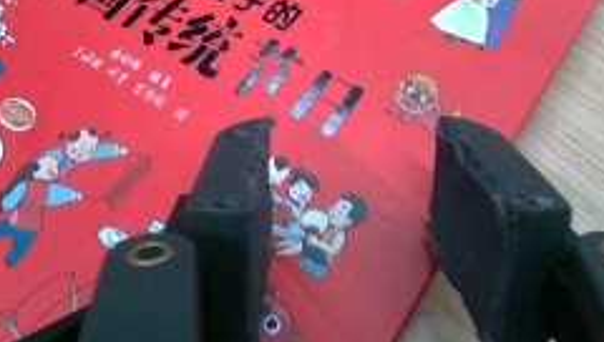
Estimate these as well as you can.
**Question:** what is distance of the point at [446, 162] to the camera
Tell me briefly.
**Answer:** Somewhere near 8.7 cm.

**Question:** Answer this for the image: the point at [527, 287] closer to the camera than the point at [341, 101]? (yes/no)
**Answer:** yes

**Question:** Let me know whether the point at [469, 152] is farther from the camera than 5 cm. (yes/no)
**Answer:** yes

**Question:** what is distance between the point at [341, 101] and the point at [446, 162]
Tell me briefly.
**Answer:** They're about 4.5 cm apart.

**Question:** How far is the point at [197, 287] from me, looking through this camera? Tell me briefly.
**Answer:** About 6.4 cm from the camera.

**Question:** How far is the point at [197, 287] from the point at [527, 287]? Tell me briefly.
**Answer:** Around 4.2 cm, point to point.

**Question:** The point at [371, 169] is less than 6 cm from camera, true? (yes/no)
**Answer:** no

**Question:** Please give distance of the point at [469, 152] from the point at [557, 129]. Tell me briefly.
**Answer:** That's roughly 5.7 cm.

